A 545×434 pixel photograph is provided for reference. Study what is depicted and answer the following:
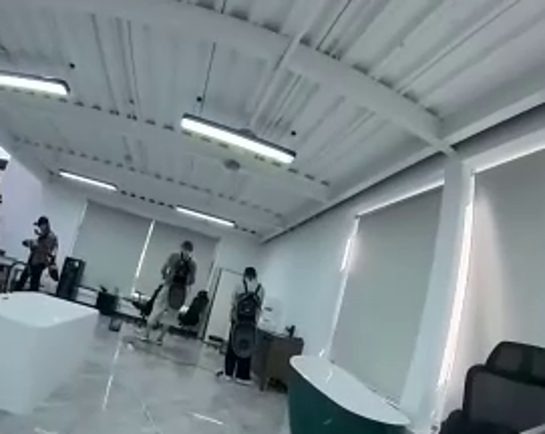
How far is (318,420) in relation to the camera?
180.8 centimetres

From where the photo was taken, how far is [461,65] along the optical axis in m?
2.035

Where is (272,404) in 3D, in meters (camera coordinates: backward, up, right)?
(-2.941, -2.090, 0.028)

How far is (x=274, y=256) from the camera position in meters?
6.104

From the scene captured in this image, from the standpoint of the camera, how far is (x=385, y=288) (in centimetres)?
308.3

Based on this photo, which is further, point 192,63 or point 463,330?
point 192,63

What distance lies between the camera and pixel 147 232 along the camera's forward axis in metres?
5.157

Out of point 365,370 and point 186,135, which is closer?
point 365,370

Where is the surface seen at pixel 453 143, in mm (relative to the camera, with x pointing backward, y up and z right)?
(-2492, 684, 1549)

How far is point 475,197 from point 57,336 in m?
3.417

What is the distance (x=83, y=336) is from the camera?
2265 mm

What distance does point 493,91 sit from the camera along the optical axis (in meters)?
2.105

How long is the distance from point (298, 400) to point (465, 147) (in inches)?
102.15

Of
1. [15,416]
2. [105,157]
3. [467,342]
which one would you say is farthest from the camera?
[105,157]

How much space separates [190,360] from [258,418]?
6.861 feet

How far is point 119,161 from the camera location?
194.76 inches

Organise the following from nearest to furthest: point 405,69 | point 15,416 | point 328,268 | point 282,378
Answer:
point 15,416 < point 405,69 < point 282,378 < point 328,268

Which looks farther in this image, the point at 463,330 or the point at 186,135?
the point at 186,135

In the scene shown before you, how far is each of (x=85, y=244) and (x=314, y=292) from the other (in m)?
3.990

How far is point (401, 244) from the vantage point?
3130mm

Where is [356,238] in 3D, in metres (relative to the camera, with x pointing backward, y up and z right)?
(-3.945, -0.254, 1.110)

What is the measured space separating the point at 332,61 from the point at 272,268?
442.7 centimetres

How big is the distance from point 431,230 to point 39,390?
3.474m
